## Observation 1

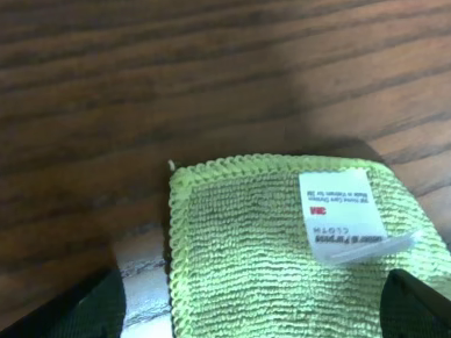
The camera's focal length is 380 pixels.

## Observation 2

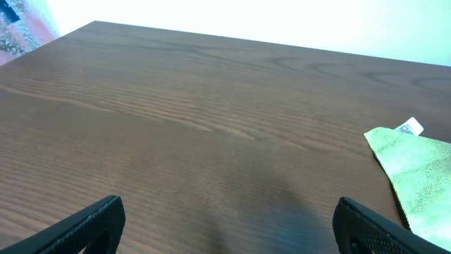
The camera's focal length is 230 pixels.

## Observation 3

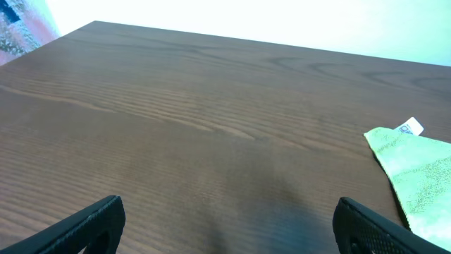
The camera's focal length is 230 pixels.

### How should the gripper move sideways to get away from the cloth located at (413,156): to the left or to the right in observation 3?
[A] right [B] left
B

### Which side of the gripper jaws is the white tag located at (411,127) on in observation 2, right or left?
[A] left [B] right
B

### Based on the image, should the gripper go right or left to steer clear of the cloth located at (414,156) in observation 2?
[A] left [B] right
A

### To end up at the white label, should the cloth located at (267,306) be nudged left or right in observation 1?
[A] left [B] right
B

